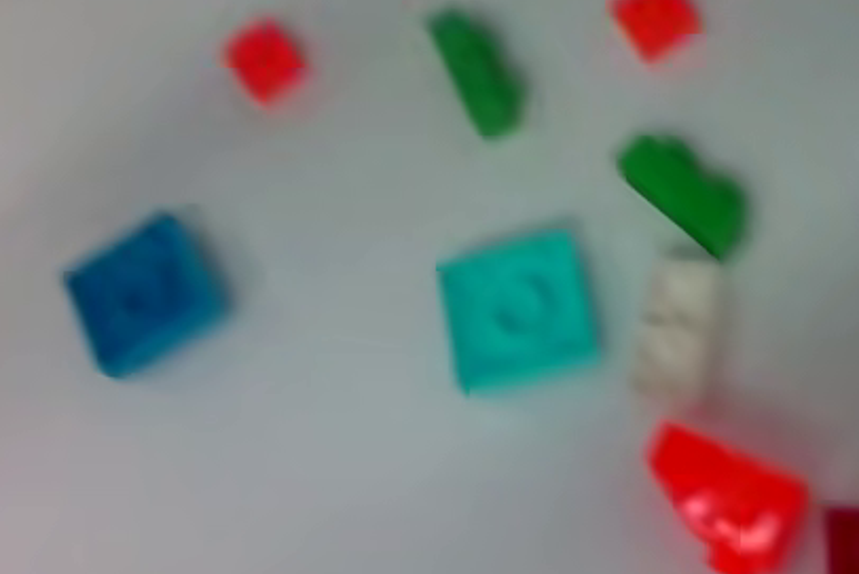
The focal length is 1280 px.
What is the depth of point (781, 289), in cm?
28.4
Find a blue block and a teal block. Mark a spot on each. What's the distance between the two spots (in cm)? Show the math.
Blue block: at (147, 289), depth ≈ 31.7 cm
Teal block: at (519, 308), depth ≈ 28.9 cm
Difference across the image ≈ 9.2 cm
Depth difference = 31.7 − 28.9 = 2.8 cm
Distance = √(difference across the image² + depth difference²) = √(9.2² + 2.8²) = 9.6 cm
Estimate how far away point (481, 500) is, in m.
0.28
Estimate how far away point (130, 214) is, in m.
0.34
